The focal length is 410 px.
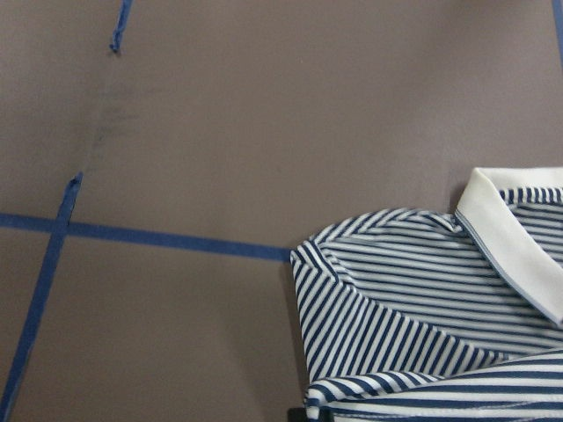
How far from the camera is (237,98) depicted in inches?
13.18

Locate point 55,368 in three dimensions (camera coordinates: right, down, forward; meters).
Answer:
(-0.145, 0.100, 0.261)

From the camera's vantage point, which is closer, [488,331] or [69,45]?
[488,331]

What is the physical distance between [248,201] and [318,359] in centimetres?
12.2

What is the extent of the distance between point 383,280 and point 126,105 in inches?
9.45

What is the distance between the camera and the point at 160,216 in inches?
11.76

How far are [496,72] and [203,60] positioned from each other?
255mm

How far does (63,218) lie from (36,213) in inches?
0.79

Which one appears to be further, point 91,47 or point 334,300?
point 91,47

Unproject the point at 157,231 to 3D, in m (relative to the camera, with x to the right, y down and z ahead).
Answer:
(-0.089, 0.013, 0.295)

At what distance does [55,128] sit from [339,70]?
233 millimetres

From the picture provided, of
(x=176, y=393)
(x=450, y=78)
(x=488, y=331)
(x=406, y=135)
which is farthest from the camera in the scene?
(x=450, y=78)

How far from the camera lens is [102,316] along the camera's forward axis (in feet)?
0.90

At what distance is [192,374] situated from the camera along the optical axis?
0.873 feet

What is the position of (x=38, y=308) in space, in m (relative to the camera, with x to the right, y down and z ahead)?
(-0.163, 0.063, 0.272)

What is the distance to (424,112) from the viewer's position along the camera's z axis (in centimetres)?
34.0

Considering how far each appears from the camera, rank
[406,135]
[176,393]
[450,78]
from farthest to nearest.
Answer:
[450,78] → [406,135] → [176,393]

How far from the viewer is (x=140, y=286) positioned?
0.28 m

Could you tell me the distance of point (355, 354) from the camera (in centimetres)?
27.3

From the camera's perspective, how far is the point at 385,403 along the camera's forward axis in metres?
0.22

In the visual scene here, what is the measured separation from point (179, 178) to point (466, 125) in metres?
0.24

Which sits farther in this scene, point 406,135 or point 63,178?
point 406,135

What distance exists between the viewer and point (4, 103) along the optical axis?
31.9 cm
